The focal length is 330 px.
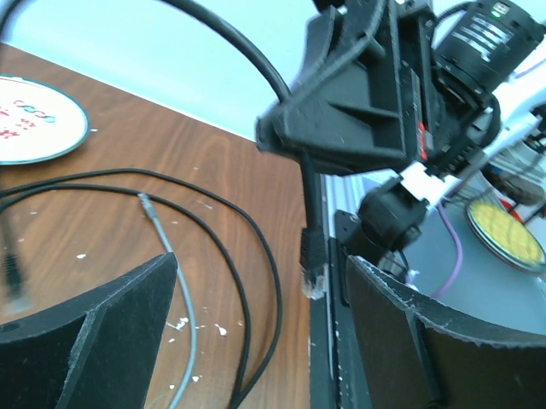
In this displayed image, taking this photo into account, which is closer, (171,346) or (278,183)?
(171,346)

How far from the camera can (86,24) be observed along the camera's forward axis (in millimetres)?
619

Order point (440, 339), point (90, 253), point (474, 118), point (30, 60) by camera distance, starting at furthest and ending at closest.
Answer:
point (30, 60), point (90, 253), point (474, 118), point (440, 339)

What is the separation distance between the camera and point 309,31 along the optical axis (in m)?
0.210

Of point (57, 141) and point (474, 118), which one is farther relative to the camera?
point (57, 141)

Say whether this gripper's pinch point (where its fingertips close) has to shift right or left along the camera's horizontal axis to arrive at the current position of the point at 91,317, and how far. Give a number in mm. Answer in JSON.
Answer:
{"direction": "left", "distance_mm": 37}

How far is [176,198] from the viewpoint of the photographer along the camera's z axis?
489 millimetres

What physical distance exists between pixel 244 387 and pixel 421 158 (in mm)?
291

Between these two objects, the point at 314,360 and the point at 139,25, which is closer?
the point at 314,360

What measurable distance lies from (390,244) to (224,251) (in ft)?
0.741

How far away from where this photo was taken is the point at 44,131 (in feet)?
1.546

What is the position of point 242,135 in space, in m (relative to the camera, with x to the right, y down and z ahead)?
(-0.074, -0.149, 0.686)

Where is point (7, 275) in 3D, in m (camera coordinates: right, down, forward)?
(-0.270, 0.068, 0.327)

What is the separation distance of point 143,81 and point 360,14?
61.7cm

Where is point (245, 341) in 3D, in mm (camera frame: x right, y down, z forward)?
(-38, 152, 377)

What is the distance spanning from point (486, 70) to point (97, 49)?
68.7cm

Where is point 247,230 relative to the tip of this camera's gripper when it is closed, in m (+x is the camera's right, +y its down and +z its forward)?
(-0.038, 0.011, 0.353)

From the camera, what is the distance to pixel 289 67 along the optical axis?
0.643 meters

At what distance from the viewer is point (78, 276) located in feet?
1.162

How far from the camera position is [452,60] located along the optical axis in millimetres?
236

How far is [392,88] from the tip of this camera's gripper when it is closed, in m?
0.115

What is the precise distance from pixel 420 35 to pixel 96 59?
0.679 m

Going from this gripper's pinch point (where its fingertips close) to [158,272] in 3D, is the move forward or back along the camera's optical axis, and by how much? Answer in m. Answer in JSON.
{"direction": "back", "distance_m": 0.024}

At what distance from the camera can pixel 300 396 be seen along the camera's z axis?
0.358 m

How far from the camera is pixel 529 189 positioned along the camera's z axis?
144.5 centimetres

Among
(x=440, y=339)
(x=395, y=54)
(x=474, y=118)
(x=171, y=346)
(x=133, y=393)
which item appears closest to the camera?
(x=440, y=339)

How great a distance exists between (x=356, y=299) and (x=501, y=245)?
28.59 inches
